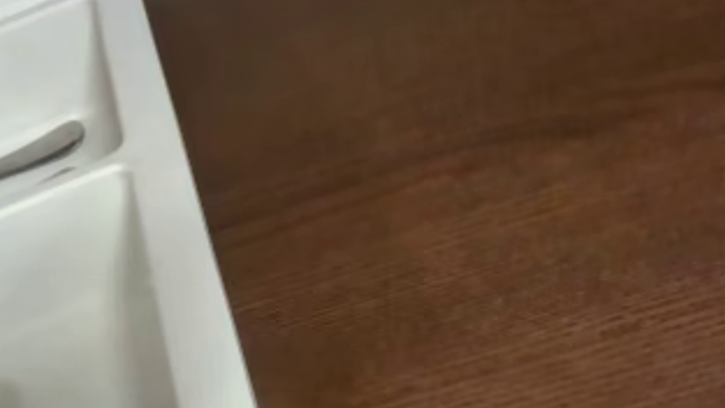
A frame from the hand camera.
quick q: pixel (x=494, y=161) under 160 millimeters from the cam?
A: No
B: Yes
A
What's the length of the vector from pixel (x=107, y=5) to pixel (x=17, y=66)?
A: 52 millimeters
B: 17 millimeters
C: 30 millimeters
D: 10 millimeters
A
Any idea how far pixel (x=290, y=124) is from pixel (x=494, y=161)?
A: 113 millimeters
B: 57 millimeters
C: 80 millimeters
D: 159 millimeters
C
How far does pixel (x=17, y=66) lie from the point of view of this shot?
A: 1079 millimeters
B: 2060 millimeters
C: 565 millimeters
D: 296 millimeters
D
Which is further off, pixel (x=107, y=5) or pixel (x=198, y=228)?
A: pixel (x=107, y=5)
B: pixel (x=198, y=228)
A
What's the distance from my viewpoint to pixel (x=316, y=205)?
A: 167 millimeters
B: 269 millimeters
B
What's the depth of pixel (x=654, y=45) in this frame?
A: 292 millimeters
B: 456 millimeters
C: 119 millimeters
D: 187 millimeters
A
